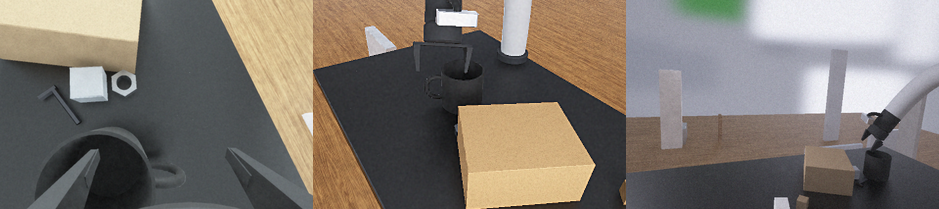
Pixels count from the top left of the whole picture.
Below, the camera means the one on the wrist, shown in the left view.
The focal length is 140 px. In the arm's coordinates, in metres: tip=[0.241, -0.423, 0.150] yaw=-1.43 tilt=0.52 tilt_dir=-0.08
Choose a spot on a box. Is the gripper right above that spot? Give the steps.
Box: pixel (57, 16)
Going straight down, the gripper lands at: (145, 137)
Error right in the image ~ -0.083 m
Error up in the image ~ 0.112 m
Image right, in the arm's axes = (cos(yaw), sin(yaw)) = (cos(-1.43), sin(-1.43)) = (0.140, -0.990)
Image up, in the arm's axes = (-sin(yaw), cos(yaw)) = (0.990, 0.140)
Move = error right * image right + error up * image up = -0.083 * (0.140, -0.990) + 0.112 * (0.990, 0.140) = (0.099, 0.098) m
Goal = tip + move = (0.241, -0.423) + (0.099, 0.098) = (0.340, -0.325) m
Length of the move = sqrt(0.099**2 + 0.098**2) = 0.139 m
Lined up (within 0.02 m)? 0.139 >= 0.02, so no
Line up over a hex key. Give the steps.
Hex key: pixel (62, 102)
Going straight down, the gripper lands at: (145, 137)
Error right in the image ~ -0.110 m
Error up in the image ~ 0.049 m
Image right, in the arm's axes = (cos(yaw), sin(yaw)) = (cos(-1.43), sin(-1.43)) = (0.140, -0.990)
Image up, in the arm's axes = (-sin(yaw), cos(yaw)) = (0.990, 0.140)
Move = error right * image right + error up * image up = -0.110 * (0.140, -0.990) + 0.049 * (0.990, 0.140) = (0.033, 0.116) m
Goal = tip + move = (0.241, -0.423) + (0.033, 0.116) = (0.274, -0.307) m
Length of the move = sqrt(0.033**2 + 0.116**2) = 0.121 m
Lined up to begin with (within 0.02 m)? 0.121 >= 0.02, so no
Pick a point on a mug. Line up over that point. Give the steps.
Mug: pixel (111, 175)
Going straight down, the gripper lands at: (145, 137)
Error right in the image ~ -0.046 m
Error up in the image ~ -0.047 m
Image right, in the arm's axes = (cos(yaw), sin(yaw)) = (cos(-1.43), sin(-1.43)) = (0.140, -0.990)
Image up, in the arm's axes = (-sin(yaw), cos(yaw)) = (0.990, 0.140)
Move = error right * image right + error up * image up = -0.046 * (0.140, -0.990) + (-0.047) * (0.990, 0.140) = (-0.053, 0.039) m
Goal = tip + move = (0.241, -0.423) + (-0.053, 0.039) = (0.188, -0.384) m
Length of the move = sqrt((-0.053)**2 + 0.039**2) = 0.066 m
Lined up to begin with (within 0.02 m)? 0.066 >= 0.02, so no
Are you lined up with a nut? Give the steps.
Nut: pixel (122, 76)
Going straight down, the gripper lands at: (145, 137)
Error right in the image ~ -0.032 m
Error up in the image ~ 0.083 m
Image right, in the arm's axes = (cos(yaw), sin(yaw)) = (cos(-1.43), sin(-1.43)) = (0.140, -0.990)
Image up, in the arm's axes = (-sin(yaw), cos(yaw)) = (0.990, 0.140)
Move = error right * image right + error up * image up = -0.032 * (0.140, -0.990) + 0.083 * (0.990, 0.140) = (0.078, 0.043) m
Goal = tip + move = (0.241, -0.423) + (0.078, 0.043) = (0.319, -0.380) m
Length of the move = sqrt(0.078**2 + 0.043**2) = 0.089 m
Lined up (within 0.02 m)? 0.089 >= 0.02, so no
